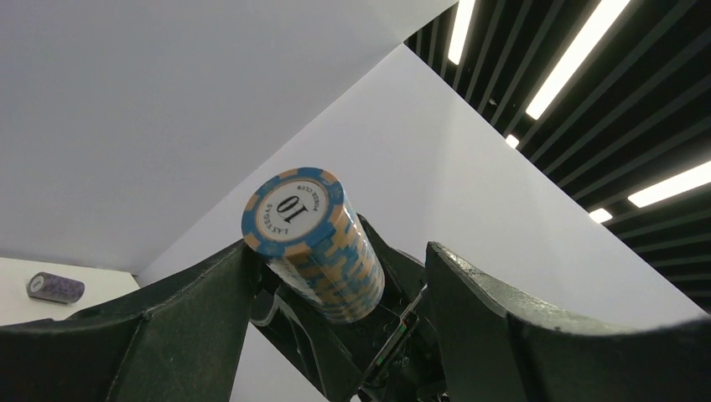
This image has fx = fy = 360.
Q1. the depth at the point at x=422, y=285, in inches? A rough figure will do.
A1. About 9 in.

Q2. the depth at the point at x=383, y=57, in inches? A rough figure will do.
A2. About 40 in.

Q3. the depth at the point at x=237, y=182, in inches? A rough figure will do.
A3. About 37 in.

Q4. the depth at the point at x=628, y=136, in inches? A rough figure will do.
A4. About 87 in.

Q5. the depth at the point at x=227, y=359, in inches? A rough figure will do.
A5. About 4 in.

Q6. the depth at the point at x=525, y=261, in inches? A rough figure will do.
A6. About 33 in.

